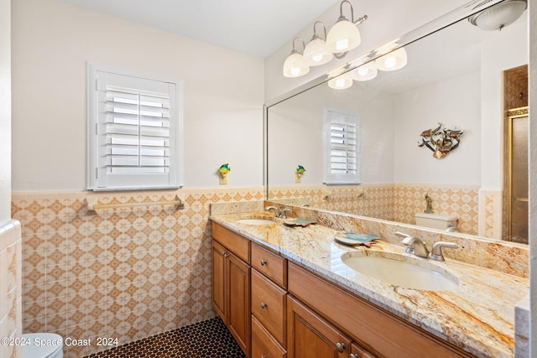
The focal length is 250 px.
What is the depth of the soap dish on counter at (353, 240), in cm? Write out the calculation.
Edge pixels: (334, 235), (378, 239)
True size ≈ 24.5 cm
Size in the image = √((378 - 334)² + (239 - 235)²) = 44 px
Depth = focal length × true size / size in the image = 250 × 24.5 / 44 = 139.2 cm
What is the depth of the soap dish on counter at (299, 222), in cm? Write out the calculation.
Edge pixels: (283, 222), (316, 222)
True size ≈ 24.8 cm
Size in the image = 316 - 283 = 33 px
Depth = focal length × true size / size in the image = 250 × 24.8 / 33 = 187.9 cm
